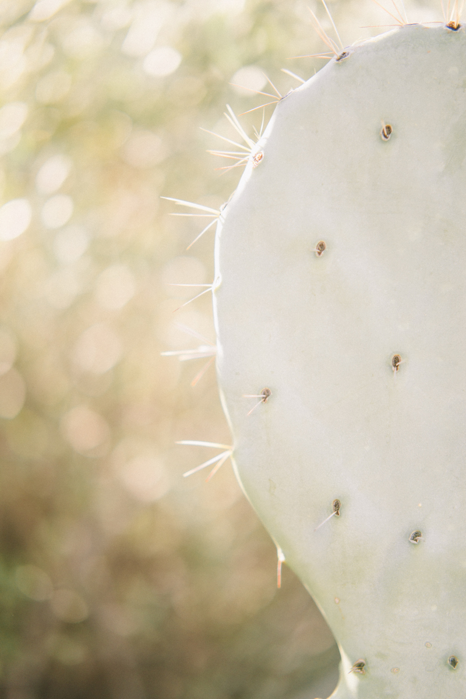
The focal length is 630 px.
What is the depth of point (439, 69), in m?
0.248
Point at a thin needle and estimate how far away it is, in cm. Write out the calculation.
Pixel: (207, 463)
Opposite edges: (183, 476), (230, 451)
Size in the image = sqrt((230 - 183)^2 + (476 - 451)^2) = 53 px
Actual size ≈ 2.3 cm
Depth = focal length * actual size / size in the image = 630 * 2.3 / 53 = 27.3 cm
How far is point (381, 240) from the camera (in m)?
0.256
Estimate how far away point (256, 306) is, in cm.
25.8
